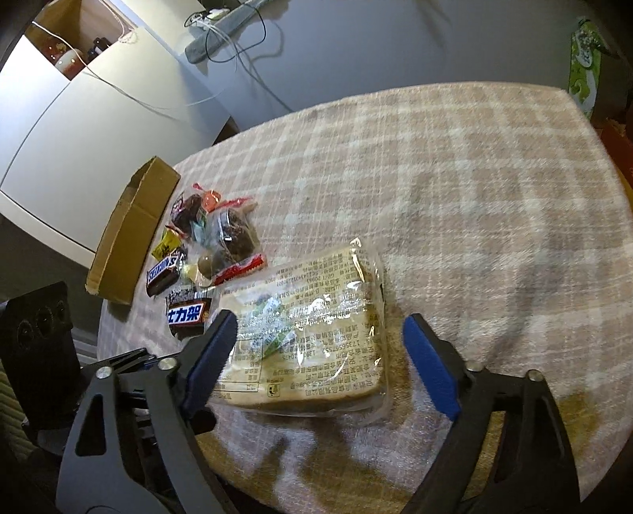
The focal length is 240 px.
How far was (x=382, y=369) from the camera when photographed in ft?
0.33

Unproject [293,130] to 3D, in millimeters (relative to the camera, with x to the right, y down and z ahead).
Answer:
(-27, -150, 269)

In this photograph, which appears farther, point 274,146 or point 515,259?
point 274,146

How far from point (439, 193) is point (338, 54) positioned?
577mm

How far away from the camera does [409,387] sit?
0.375 ft

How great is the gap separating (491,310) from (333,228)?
13.0cm

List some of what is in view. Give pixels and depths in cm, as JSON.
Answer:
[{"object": "cardboard box", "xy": [131, 233], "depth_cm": 30.0}]

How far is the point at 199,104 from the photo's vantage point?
0.62 metres

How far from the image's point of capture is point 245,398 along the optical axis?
0.12 metres

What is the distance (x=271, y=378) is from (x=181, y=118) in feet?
2.51

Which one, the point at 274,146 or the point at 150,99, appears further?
the point at 150,99

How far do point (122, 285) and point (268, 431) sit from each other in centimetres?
31.1

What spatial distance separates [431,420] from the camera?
10.3 centimetres

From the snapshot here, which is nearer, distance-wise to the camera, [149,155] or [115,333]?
[115,333]

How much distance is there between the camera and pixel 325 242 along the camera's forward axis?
19.2 centimetres

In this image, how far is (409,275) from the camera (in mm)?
147

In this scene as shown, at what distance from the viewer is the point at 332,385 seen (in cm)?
10.4

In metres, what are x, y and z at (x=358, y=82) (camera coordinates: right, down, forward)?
(0.120, -0.484, 0.555)
